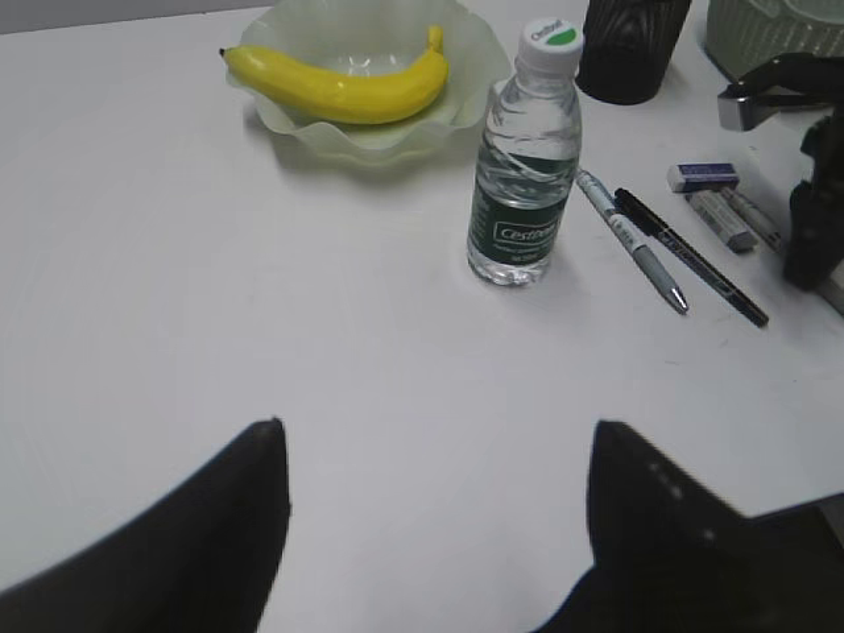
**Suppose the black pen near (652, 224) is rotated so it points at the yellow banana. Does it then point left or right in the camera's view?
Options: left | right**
left

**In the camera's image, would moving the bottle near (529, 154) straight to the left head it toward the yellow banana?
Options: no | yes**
yes

